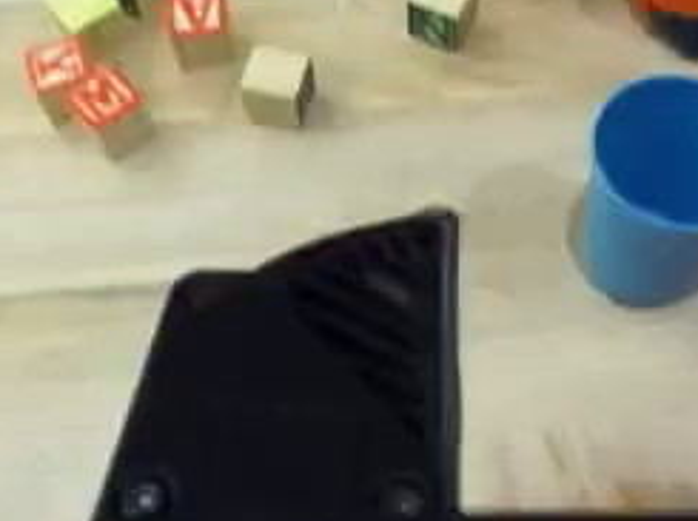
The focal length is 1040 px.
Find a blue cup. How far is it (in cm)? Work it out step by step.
Pixel: (668, 189)
Edge pixels: (651, 305), (695, 79)
Apparent size = sqrt((695 - 651)**2 + (305 - 79)**2) = 230 px
Physical size ~ 11.1 cm
Distance from the camera = focal length * physical size / apparent size = 1040 * 11.1 / 230 = 50.2 cm
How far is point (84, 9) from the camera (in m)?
0.553
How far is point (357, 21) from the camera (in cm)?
59.4
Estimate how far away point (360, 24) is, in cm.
59.3
